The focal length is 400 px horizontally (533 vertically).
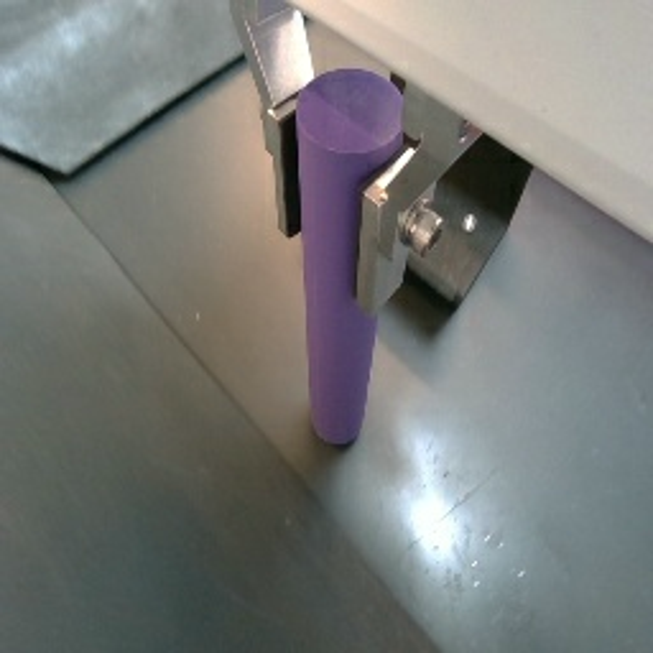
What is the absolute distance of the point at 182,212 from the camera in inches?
12.48

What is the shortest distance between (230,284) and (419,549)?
17.9 cm

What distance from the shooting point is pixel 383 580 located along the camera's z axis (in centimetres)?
20.6

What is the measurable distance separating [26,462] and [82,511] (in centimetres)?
2.4

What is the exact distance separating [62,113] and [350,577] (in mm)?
345

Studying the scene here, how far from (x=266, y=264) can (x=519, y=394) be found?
0.184m

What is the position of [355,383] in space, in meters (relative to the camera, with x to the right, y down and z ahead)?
(0.018, 0.021, 0.193)

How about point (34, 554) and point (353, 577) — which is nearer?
point (34, 554)

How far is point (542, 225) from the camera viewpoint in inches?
12.34

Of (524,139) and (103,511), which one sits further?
(103,511)

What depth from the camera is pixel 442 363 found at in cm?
26.1

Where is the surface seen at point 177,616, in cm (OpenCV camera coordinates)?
(-4.8, 7.3, 13.2)

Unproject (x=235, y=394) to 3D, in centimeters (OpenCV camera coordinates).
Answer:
(-5.2, 3.2, 25.1)

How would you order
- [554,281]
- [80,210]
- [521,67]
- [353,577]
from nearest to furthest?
[521,67]
[353,577]
[554,281]
[80,210]

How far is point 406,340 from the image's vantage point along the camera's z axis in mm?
268

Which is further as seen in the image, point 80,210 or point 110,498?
point 80,210

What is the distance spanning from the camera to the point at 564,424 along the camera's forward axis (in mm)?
243

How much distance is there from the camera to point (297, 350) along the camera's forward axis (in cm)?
26.4

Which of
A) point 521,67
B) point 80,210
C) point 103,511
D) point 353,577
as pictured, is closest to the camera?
point 521,67

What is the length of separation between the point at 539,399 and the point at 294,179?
0.649 ft

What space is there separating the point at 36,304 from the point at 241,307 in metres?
0.118

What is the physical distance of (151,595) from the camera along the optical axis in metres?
0.133

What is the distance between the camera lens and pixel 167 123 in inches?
14.35
